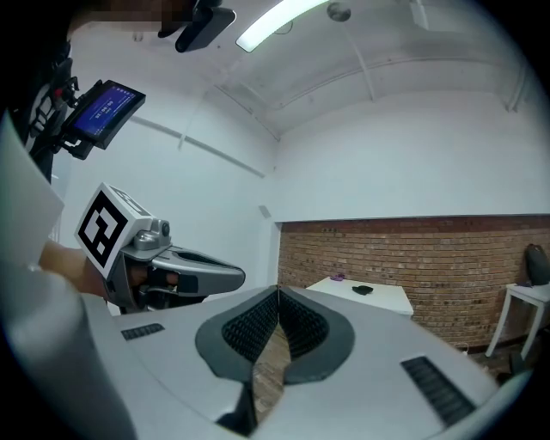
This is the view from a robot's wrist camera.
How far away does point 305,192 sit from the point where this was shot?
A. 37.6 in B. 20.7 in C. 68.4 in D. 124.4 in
C
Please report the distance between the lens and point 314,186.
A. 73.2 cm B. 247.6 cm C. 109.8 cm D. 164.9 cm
D
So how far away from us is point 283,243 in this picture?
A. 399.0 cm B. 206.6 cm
B
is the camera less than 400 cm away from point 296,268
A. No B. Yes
B
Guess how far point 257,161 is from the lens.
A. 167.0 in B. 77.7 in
B
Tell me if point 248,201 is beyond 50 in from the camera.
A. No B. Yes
B
